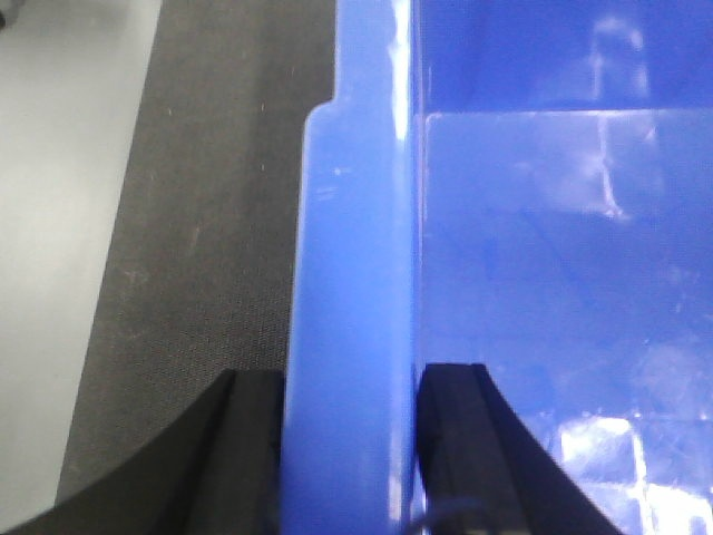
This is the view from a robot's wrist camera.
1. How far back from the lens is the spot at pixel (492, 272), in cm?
27.3 cm
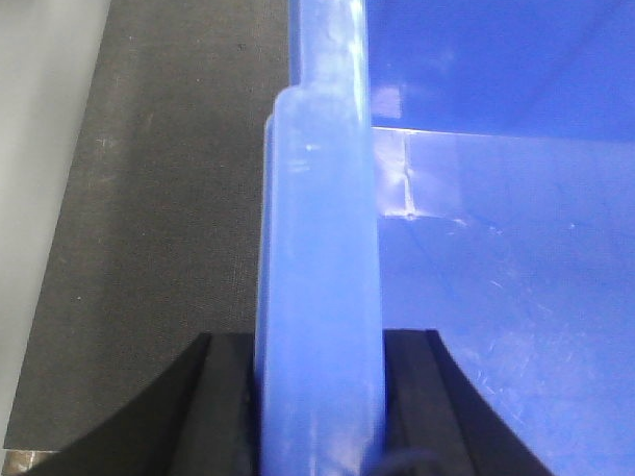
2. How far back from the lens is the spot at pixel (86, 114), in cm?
50.2 cm
